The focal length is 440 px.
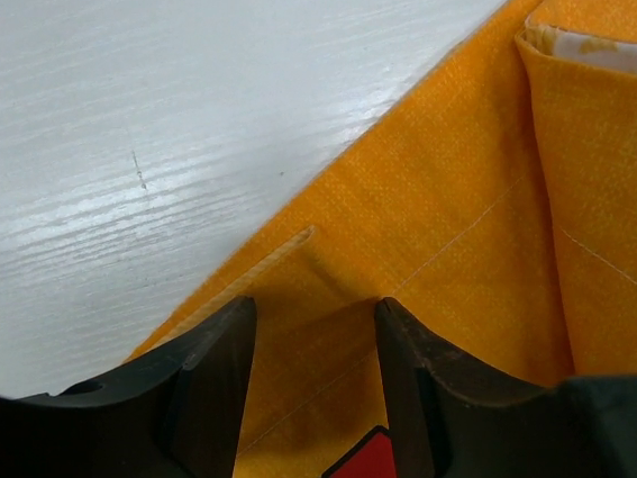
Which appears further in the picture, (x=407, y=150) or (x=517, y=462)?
(x=407, y=150)

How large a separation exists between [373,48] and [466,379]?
0.11 m

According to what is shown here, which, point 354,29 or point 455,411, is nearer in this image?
point 455,411

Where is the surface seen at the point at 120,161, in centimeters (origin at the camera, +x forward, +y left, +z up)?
(13.9, 6.1, 2.4)

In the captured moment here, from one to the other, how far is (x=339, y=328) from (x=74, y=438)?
106mm

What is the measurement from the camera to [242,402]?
129 mm

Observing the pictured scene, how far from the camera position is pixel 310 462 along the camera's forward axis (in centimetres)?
15.2

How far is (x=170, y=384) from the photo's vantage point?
77 mm

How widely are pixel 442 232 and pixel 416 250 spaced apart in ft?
0.03

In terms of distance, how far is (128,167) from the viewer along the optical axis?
13.9 centimetres

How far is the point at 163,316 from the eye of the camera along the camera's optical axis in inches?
5.63

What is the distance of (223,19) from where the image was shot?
13.8 centimetres

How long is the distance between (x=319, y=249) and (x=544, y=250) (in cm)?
7.8

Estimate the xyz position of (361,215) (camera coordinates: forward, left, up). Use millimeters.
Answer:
(145, -14, 8)

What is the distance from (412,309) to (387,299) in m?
0.02

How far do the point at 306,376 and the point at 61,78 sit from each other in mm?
121

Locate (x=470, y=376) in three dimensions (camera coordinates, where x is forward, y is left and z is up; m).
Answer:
(0.078, -0.028, -0.025)

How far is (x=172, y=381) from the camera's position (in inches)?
3.10

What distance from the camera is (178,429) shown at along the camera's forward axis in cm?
7.7

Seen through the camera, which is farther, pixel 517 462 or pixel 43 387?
pixel 43 387

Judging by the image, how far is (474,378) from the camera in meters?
0.08
